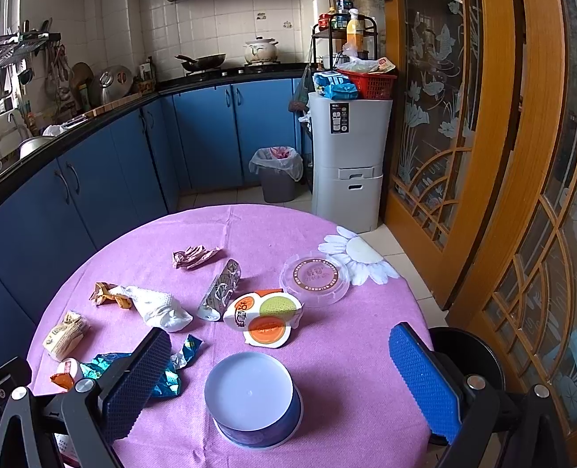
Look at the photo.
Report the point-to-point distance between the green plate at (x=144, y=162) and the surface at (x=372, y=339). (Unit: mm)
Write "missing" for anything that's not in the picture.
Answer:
missing
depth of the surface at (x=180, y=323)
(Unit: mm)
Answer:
Somewhere near 279 mm.
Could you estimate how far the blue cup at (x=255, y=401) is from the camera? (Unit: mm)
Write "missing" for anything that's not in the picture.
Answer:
178 mm, roughly.
